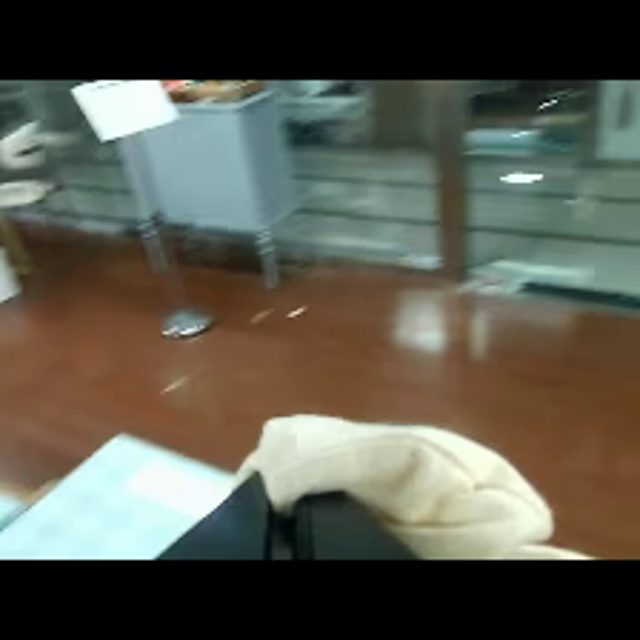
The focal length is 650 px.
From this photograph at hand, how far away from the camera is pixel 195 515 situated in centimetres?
97.1

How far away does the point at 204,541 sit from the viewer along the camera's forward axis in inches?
5.23
